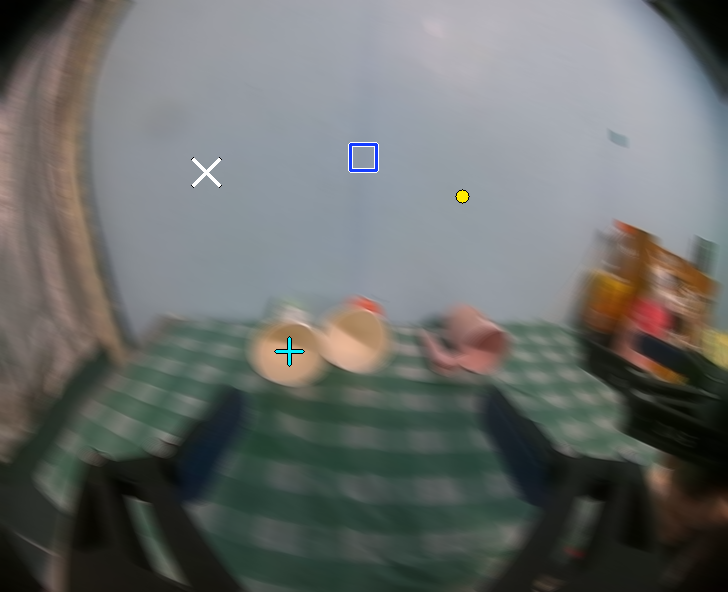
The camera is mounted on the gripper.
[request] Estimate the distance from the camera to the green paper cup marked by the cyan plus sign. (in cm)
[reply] About 35.4 centimeters.
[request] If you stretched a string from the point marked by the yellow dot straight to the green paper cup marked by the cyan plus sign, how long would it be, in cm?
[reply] About 35.4 centimeters.
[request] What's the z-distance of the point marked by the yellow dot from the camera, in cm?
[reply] About 40.7 centimeters.
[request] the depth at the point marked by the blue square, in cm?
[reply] About 37.2 centimeters.
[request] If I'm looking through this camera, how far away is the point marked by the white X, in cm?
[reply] About 35.6 centimeters.
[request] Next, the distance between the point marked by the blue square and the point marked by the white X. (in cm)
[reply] About 25.0 centimeters.
